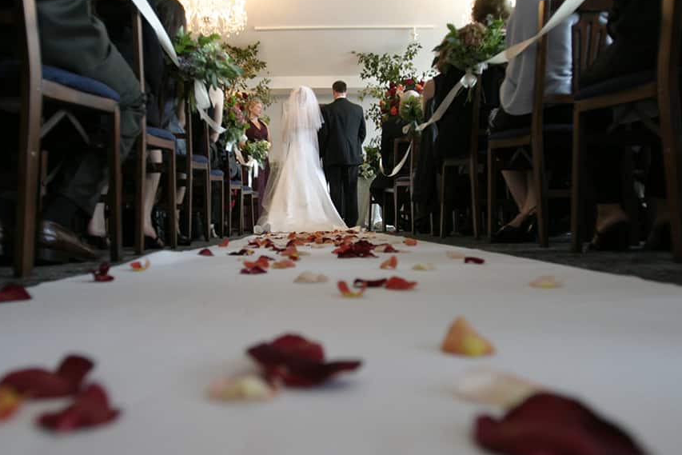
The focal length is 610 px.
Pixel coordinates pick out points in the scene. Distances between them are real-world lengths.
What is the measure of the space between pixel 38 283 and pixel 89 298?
0.95 ft

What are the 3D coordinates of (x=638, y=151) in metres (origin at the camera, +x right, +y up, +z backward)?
(1.29, 0.33, -2.66)

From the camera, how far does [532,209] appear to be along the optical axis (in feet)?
9.69

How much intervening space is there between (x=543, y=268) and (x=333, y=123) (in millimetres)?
5625

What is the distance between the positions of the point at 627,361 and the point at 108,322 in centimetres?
61

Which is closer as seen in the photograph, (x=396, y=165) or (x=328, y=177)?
(x=396, y=165)

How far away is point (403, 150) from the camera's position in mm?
5574

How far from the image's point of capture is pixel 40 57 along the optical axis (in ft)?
4.64

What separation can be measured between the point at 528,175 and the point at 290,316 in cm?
252

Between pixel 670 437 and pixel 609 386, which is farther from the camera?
pixel 609 386

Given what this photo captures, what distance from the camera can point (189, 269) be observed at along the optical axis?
1.59m

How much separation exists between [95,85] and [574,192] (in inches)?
61.0

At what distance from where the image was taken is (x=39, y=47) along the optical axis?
1.42 meters

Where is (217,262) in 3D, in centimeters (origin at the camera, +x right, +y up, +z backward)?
(-36, -10, -178)

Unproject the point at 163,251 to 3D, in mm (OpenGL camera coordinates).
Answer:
(-637, -86, -2165)

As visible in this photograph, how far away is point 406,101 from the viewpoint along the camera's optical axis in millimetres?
5169

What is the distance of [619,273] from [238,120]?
12.4ft

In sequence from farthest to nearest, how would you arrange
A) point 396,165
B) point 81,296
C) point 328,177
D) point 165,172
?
point 328,177
point 396,165
point 165,172
point 81,296

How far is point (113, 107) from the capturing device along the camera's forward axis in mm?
1750

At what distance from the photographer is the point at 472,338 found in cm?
60

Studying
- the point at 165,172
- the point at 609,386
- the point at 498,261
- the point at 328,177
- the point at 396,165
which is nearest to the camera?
the point at 609,386

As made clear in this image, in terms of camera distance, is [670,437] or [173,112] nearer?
[670,437]

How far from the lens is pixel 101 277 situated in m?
1.24
